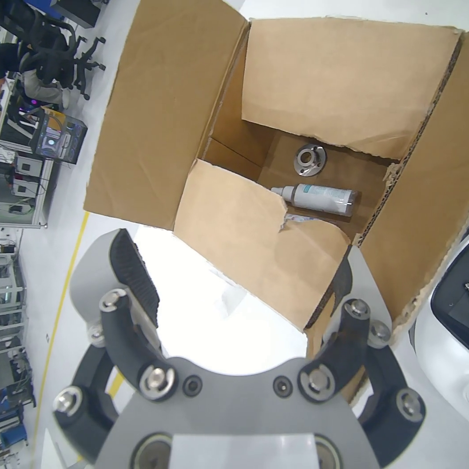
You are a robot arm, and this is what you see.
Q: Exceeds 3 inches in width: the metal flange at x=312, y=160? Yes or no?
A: no
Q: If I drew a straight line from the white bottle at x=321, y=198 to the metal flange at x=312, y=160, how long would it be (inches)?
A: 2.7
